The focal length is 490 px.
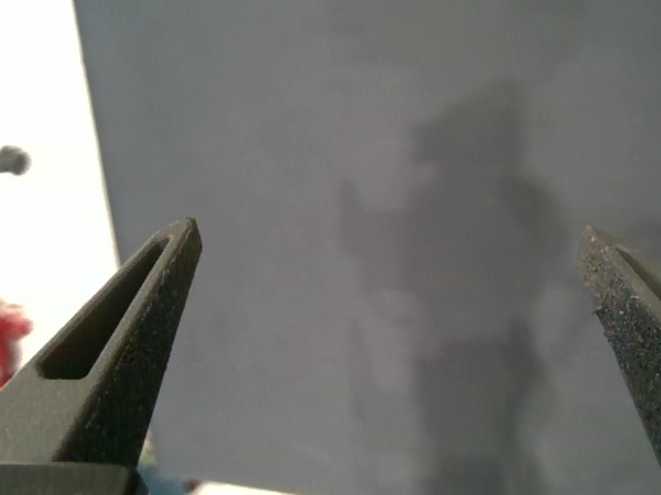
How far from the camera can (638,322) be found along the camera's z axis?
3.75 inches

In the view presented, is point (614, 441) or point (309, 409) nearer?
point (614, 441)

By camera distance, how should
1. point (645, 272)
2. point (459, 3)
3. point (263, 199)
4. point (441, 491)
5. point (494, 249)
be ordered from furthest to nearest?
point (441, 491)
point (263, 199)
point (494, 249)
point (459, 3)
point (645, 272)

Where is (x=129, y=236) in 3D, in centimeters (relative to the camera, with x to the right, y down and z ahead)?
(-14.4, -0.8, 36.0)

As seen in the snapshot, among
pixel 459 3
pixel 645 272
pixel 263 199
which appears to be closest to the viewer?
pixel 645 272

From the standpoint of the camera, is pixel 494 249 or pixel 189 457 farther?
pixel 189 457

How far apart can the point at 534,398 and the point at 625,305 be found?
236 mm

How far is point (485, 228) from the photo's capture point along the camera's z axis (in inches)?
11.44

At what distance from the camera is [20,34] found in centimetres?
34.3

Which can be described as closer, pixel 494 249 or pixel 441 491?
pixel 494 249

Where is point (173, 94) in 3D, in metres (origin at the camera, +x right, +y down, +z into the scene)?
(-0.101, -0.098, 0.322)

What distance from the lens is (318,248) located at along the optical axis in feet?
1.06

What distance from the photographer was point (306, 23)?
0.946ft

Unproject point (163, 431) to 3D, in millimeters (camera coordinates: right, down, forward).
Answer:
(-135, 150, 402)

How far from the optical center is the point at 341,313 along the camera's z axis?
13.04 inches

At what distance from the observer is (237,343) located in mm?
360

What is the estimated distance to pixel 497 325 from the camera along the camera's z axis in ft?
1.00

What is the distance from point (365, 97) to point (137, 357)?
23.6 centimetres

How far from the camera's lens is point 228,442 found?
0.39 m

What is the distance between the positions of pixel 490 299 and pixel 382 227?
80mm

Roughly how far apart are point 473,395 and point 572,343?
7.1 centimetres

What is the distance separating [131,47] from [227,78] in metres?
0.07

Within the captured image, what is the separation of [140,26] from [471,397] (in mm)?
321
